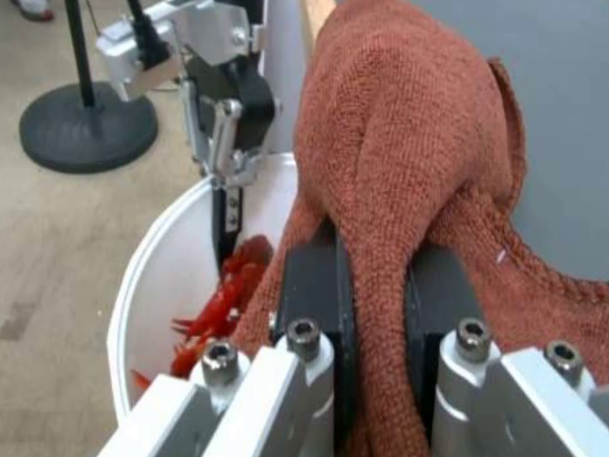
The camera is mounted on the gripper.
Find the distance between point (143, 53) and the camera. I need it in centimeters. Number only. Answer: 24.2
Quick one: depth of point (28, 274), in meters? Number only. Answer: 1.078
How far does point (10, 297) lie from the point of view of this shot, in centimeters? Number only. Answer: 103.1
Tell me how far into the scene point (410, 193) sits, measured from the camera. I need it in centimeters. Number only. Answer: 11.2
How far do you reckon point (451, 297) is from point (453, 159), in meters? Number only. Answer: 0.036
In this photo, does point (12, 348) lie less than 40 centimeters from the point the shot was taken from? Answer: No
